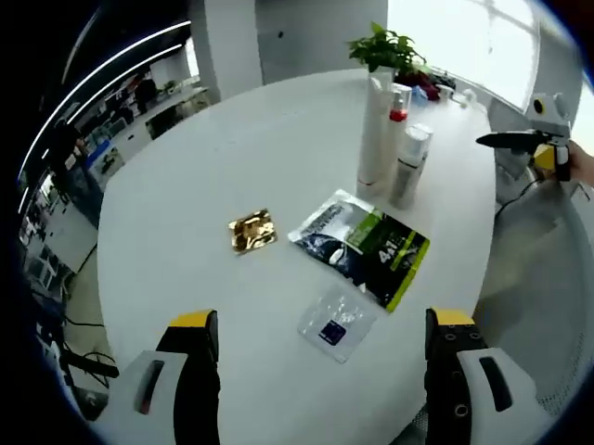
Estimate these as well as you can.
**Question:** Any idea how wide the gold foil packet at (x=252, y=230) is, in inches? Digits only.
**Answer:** 2.6

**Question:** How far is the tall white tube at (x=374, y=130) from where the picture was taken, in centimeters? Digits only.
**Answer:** 19.8

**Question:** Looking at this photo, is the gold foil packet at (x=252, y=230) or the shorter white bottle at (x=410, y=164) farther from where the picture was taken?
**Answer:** gold foil packet

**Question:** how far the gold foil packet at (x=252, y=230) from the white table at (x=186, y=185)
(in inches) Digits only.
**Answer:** 9.1

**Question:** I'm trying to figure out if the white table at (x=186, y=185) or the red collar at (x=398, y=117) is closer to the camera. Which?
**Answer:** red collar

